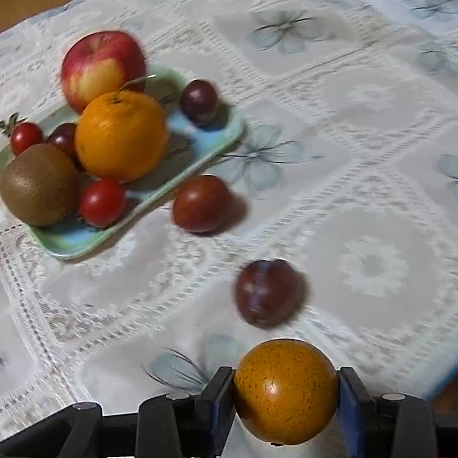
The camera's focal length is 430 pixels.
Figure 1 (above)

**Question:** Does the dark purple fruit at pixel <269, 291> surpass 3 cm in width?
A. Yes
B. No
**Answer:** A. Yes

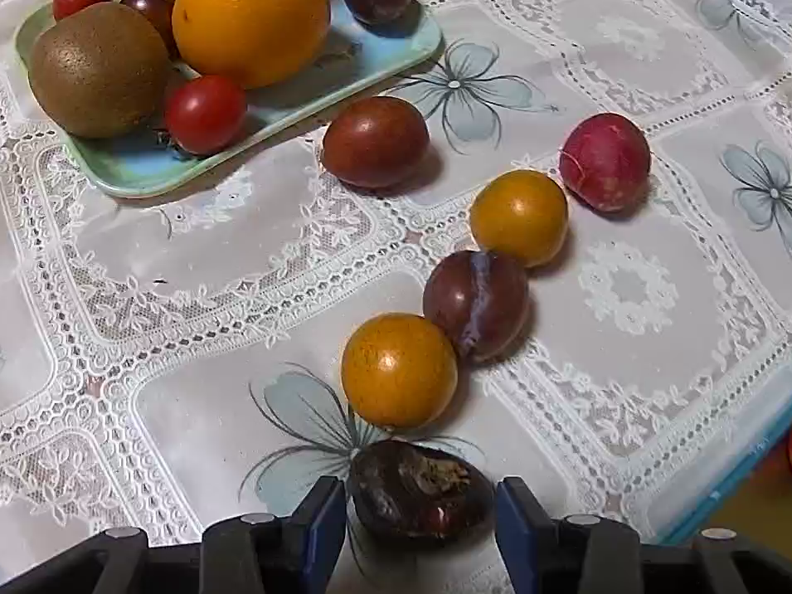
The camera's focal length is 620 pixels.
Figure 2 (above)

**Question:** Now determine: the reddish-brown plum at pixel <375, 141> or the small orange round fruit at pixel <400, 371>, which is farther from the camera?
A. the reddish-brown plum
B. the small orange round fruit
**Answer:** A. the reddish-brown plum

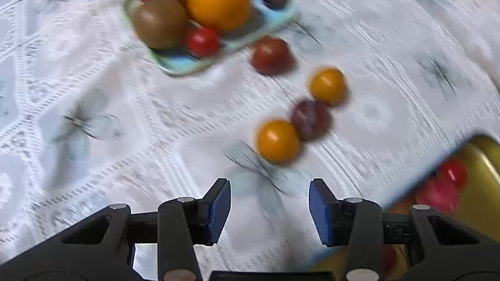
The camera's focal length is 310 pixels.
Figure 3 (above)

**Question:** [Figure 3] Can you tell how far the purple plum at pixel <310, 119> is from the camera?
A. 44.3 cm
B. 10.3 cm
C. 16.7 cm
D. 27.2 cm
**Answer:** D. 27.2 cm

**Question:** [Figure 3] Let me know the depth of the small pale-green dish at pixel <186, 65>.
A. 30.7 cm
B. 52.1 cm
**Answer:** A. 30.7 cm

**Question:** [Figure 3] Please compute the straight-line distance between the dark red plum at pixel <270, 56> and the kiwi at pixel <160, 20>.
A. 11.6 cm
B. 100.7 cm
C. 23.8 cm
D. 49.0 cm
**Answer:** A. 11.6 cm

